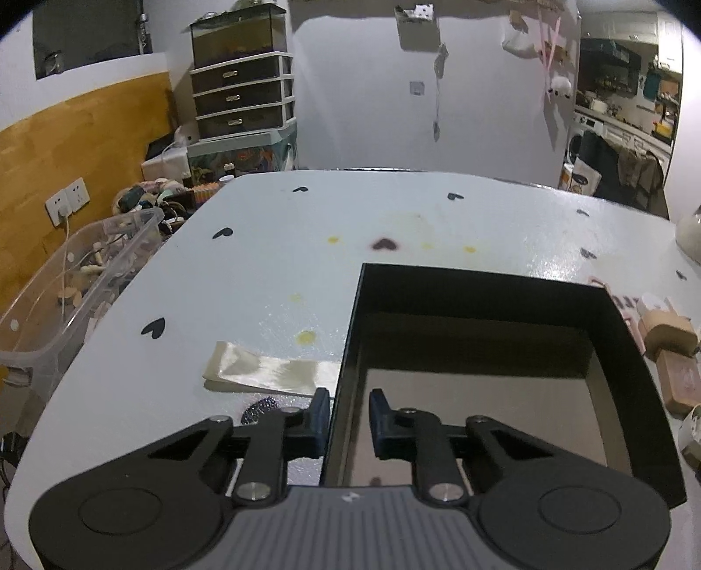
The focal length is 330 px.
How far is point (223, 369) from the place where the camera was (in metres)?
0.237

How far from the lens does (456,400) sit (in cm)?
22.0

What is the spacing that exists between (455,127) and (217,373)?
127.5cm

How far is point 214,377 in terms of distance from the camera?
235 mm

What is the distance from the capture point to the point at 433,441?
3.34 inches

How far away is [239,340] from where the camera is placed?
0.897 ft

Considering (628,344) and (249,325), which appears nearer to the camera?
(628,344)

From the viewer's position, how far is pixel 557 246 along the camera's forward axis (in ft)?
1.238

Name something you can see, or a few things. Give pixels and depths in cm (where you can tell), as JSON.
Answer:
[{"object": "black box", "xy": [614, 333], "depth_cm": 19.4}, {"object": "tan blocks", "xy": [670, 338]}]

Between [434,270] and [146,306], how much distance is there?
299 millimetres

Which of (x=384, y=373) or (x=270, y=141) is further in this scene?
(x=270, y=141)

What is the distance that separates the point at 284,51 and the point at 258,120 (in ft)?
0.979

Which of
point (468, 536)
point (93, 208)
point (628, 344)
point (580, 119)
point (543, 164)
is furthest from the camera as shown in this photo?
point (580, 119)

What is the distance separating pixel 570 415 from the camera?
200 mm

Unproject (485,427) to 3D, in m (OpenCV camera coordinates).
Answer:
(0.041, 0.033, 0.089)

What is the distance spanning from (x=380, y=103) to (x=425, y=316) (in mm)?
1163

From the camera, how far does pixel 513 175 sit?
116.8 centimetres

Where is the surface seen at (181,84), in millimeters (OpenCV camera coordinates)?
(-718, -1002, 986)
